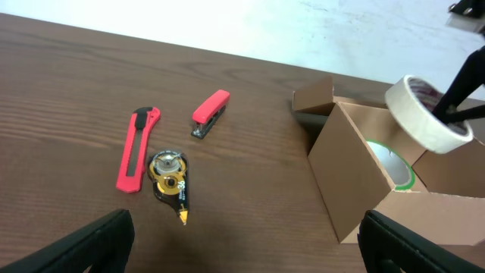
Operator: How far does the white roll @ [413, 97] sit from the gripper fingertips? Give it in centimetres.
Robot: 23.4 centimetres
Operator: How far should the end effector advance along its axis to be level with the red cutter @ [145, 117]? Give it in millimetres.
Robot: 249 millimetres
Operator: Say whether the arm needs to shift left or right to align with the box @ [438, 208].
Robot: Right
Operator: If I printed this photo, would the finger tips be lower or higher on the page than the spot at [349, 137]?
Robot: Lower
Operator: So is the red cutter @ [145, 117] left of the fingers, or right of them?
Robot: Left
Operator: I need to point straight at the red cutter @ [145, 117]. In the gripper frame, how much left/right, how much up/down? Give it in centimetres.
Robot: 13.7 centimetres to the left, then 5.3 centimetres down
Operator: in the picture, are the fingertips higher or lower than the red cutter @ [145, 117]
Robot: Lower
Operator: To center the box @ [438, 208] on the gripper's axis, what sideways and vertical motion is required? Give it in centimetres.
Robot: 19.0 centimetres to the right, then 9.6 centimetres down
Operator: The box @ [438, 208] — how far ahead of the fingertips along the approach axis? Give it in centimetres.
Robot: 11.3 centimetres
